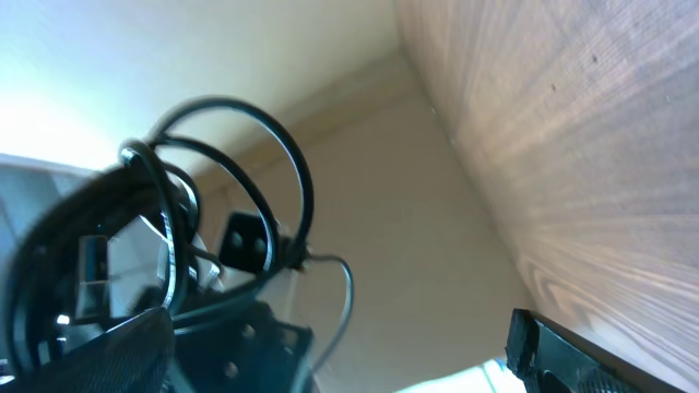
Tell me the distance from the viewpoint to the spot at <177, 318>. (Unit: metres)
0.178 m
Estimate how far the spot at <664, 132> lies from the spot at <177, 318> in the physical scene. (Unit: metres)
0.284 m
What depth would a depth sensor at the camera report for the spot at <186, 82>? (Unit: metres)
0.660 m
How far from the camera would you say the spot at <360, 81> is? (Unit: metres)
0.895 m
Guess how far the spot at <276, 36> is from the lens. (Unit: metres)
0.647 m
What is the depth value of the spot at <664, 132>? (Unit: metres)
0.199 m
Would you say the spot at <551, 194> sits under 0.18 m away from the camera? (yes/no)
no
How far does the camera sit from the spot at <87, 320>? (Unit: metres)
0.190 m
